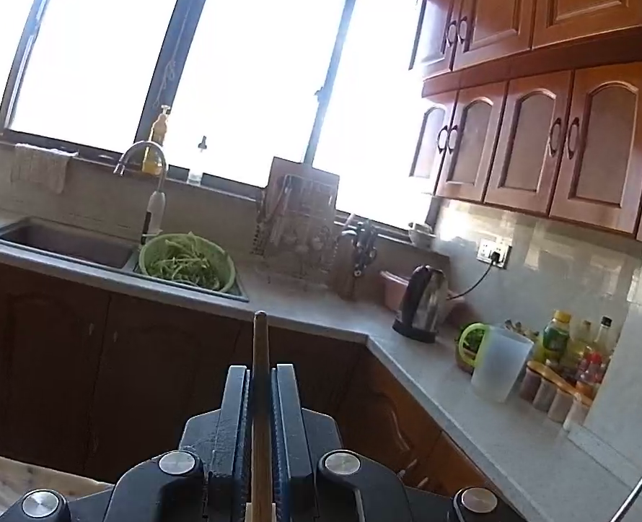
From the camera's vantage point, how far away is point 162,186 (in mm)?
1459

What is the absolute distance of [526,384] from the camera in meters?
1.058

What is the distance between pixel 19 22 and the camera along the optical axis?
1.385m

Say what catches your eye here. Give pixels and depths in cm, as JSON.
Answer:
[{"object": "sink", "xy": [61, 240], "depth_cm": 130.6}]

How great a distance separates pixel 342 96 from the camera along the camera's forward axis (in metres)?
1.879

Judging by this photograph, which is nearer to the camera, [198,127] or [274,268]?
[274,268]

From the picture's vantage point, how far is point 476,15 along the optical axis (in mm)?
1292

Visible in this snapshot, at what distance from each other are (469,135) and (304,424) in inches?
60.80

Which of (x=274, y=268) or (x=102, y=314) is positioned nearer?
(x=102, y=314)

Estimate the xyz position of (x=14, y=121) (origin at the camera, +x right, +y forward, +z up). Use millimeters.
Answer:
(-1269, 1490, 604)

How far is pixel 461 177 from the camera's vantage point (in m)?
1.470

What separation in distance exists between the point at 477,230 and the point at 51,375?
1.635 metres

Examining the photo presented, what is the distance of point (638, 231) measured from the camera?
772 millimetres

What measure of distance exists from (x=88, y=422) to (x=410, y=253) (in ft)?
4.619

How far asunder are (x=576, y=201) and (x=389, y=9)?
140.4cm

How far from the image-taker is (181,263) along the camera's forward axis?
1327mm

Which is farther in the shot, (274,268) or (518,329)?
(274,268)

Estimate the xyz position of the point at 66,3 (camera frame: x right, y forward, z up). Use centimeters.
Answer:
(-105.1, 145.1, 113.0)
